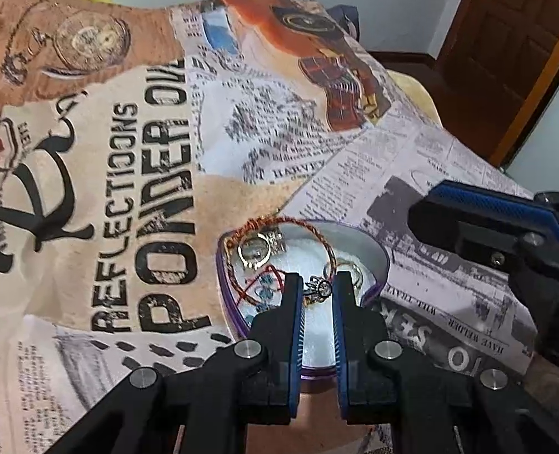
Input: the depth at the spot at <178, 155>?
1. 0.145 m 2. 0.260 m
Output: 2
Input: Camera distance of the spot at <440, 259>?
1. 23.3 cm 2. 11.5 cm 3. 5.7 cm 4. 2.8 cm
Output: 1
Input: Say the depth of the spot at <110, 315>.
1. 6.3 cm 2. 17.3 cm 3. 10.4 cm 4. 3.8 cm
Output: 2
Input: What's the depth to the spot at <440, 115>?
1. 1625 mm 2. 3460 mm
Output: 1
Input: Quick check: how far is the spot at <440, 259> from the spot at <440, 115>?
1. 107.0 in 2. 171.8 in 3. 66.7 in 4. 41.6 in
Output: 3
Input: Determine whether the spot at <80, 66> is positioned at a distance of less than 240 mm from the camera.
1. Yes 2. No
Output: 2
